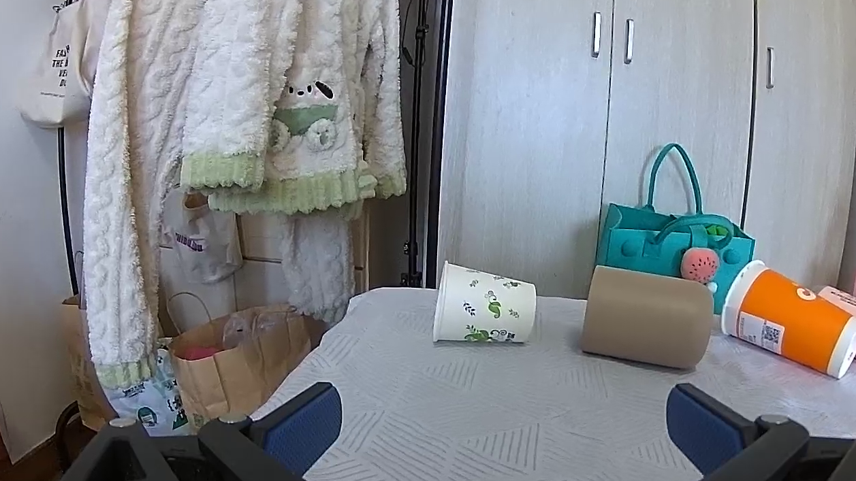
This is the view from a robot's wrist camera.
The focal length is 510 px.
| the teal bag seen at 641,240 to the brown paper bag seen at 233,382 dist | 81.2 centimetres |
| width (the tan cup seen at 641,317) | 7.2 centimetres |
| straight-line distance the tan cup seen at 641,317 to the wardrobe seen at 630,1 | 84.6 centimetres |
